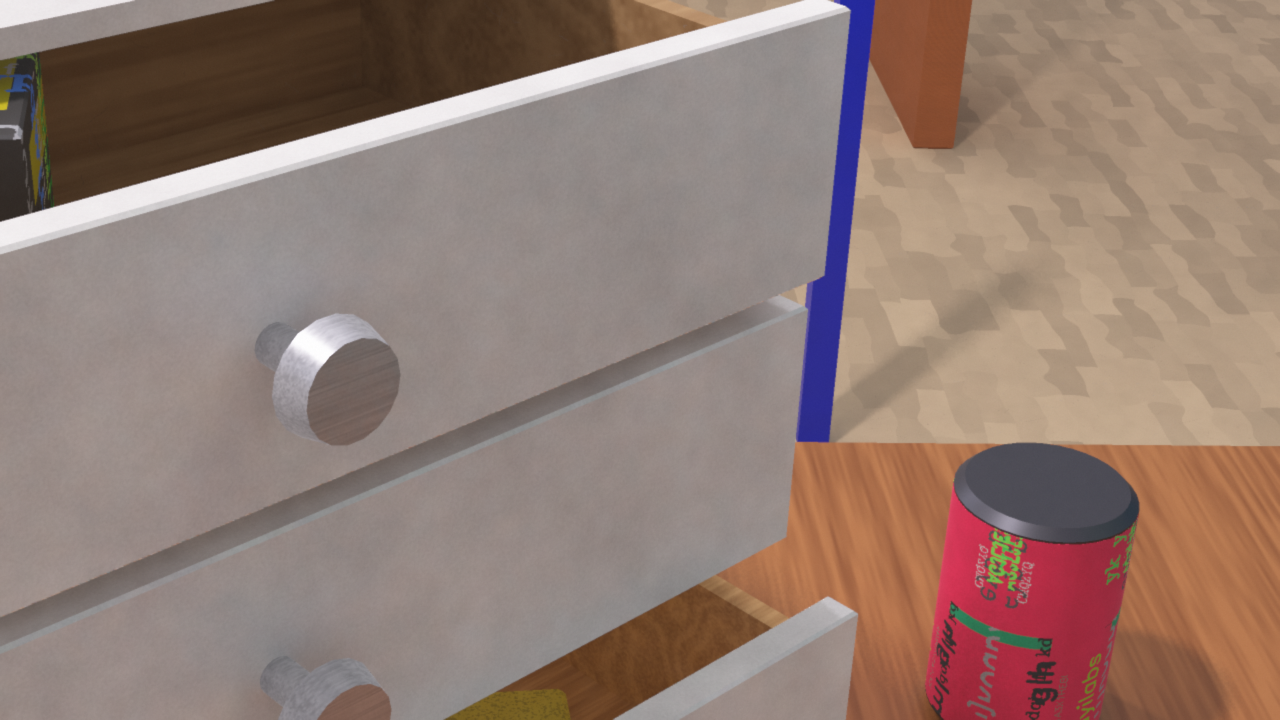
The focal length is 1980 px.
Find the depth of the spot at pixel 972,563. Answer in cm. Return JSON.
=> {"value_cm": 78.8}
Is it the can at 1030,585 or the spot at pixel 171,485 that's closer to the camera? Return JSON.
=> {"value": "spot at pixel 171,485"}
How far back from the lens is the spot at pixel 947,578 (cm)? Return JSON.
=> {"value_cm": 80.8}
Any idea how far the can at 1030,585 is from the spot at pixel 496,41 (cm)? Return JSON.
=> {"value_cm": 31.5}
